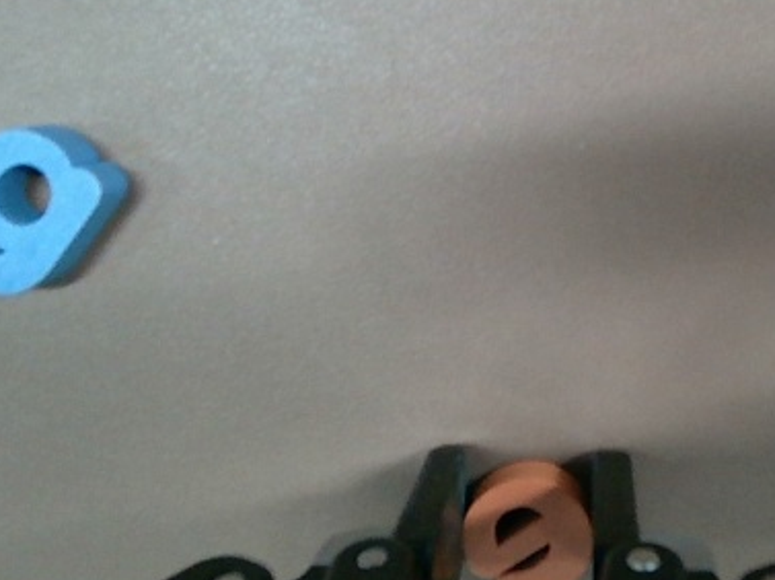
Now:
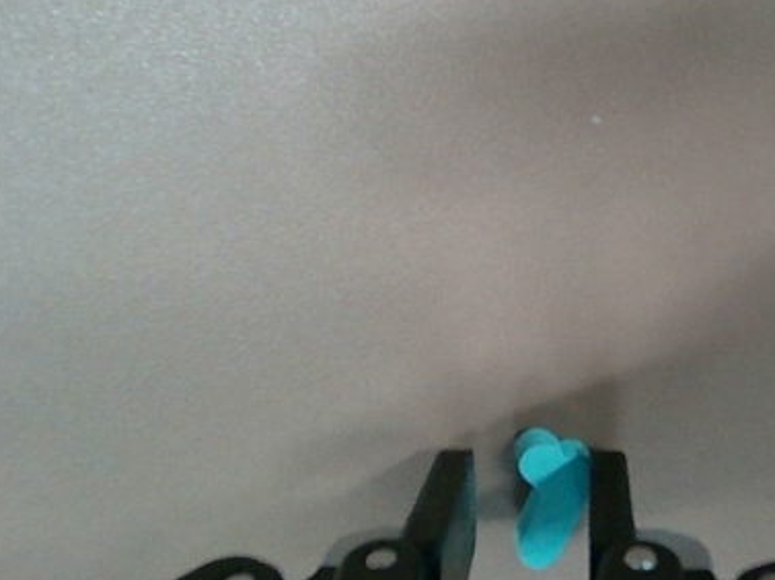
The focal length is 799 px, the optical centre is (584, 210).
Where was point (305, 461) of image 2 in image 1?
out of view
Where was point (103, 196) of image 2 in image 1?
[387, 320]
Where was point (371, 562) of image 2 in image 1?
on the gripper
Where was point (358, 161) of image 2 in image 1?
[639, 337]
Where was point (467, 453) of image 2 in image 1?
on the gripper
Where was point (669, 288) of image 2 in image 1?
out of view
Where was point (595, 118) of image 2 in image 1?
out of view
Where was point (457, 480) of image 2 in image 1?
on the gripper
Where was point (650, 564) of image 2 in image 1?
on the gripper
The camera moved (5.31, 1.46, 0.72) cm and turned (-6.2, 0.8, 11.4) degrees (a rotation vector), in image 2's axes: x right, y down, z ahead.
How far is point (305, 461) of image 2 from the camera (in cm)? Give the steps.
In image 1: out of view, so can't triangulate
Depth by eye ≈ 16.3 cm
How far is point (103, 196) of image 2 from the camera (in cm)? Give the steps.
In image 1: (387, 320)
Lens distortion: small
Corrected for the turn = (387, 320) rotated by (6.2, -0.8, -11.4) degrees = (394, 271)
Disparity in x = 394 - 103 = 291 px
Pixels from centre = 394 - 584 = -190 px
Depth = (focal length · move right - pixels from centre · move ahead) / disparity = (799 · 5.31 - (-190) · 0.72) / 291 = (4242.69 - (-136.8)) / 291 = 4379.49 / 291 = 15.0 cm
